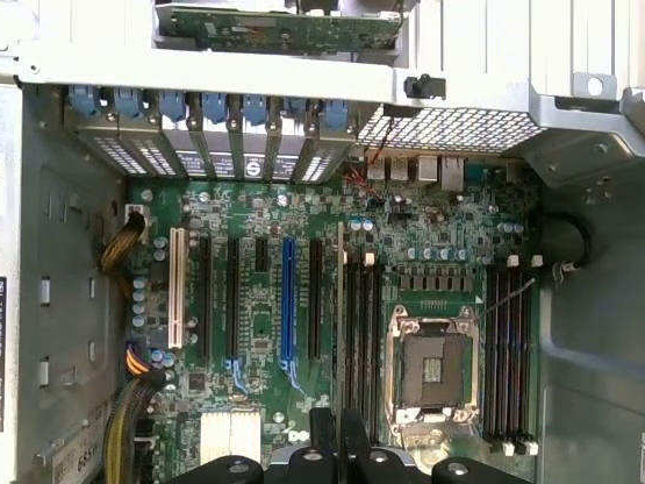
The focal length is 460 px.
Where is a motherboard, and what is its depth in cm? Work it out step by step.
Position in the image: (382, 299)
Edge pixels: (129, 325), (537, 321)
Span in the image = sqrt((537 - 129)^2 + (325 - 321)^2) = 408 px
Actual span ≈ 31.9 cm
Depth = focal length * actual span / span in the image = 460 * 31.9 / 408 = 36.0 cm
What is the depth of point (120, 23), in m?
0.352
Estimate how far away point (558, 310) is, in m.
0.354
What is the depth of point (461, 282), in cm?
35.8
